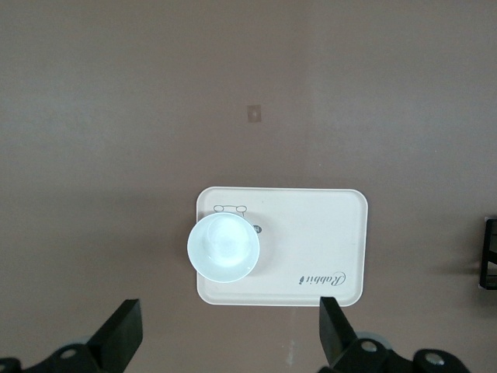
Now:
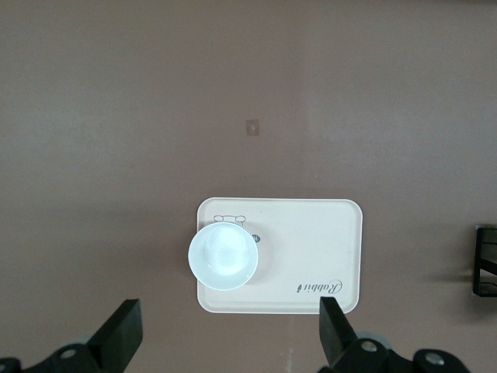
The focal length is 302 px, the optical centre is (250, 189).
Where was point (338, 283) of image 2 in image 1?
[341, 275]
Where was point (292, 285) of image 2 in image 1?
[294, 277]
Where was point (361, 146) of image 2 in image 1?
[368, 134]
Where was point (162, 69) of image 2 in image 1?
[159, 51]
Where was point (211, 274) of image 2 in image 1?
[211, 266]
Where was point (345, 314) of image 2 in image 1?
[347, 310]
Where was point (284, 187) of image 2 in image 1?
[287, 176]
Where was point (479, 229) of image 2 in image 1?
[488, 221]
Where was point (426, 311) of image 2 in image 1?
[431, 303]
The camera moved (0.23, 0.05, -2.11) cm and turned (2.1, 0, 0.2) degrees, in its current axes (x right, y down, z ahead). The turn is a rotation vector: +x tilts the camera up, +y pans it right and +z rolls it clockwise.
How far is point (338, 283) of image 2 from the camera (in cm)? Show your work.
In image 1: (341, 275)
Lens distortion: small
With the camera's turn undone = (341, 275) rotated by (-2.1, 0, -0.2) degrees = (342, 287)
Parallax in x = 342 - 338 = 4 px, too small to triangulate
Depth ~ 57.1 cm
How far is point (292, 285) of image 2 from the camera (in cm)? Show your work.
In image 1: (294, 277)
Lens distortion: small
With the camera's turn undone = (294, 277) rotated by (-2.1, 0, -0.2) degrees = (295, 289)
Parallax in y = 289 - 285 = 4 px, too small to triangulate
Depth ~ 57.2 cm
